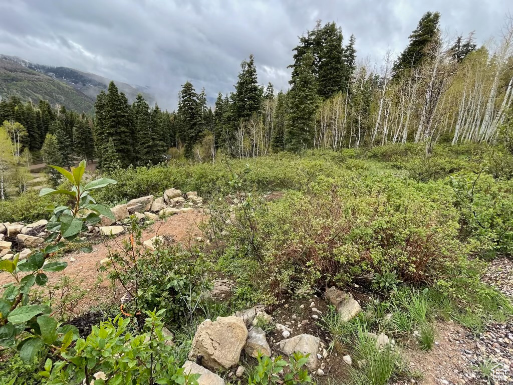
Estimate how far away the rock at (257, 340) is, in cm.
211.7
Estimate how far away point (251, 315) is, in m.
2.57
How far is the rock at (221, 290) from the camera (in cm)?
317.7
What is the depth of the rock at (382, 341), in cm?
206.8
